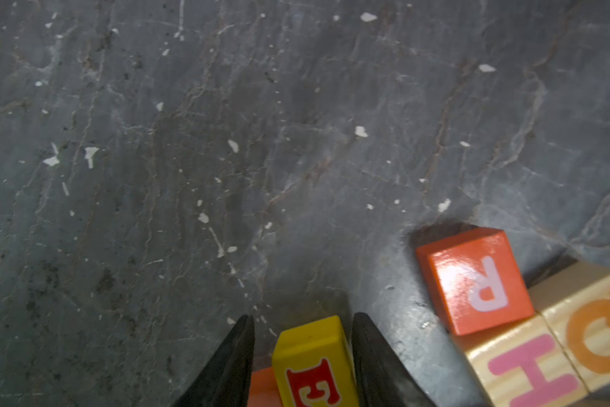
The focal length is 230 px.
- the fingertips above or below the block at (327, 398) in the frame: above
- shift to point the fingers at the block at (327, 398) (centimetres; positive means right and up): 0.8, -0.5
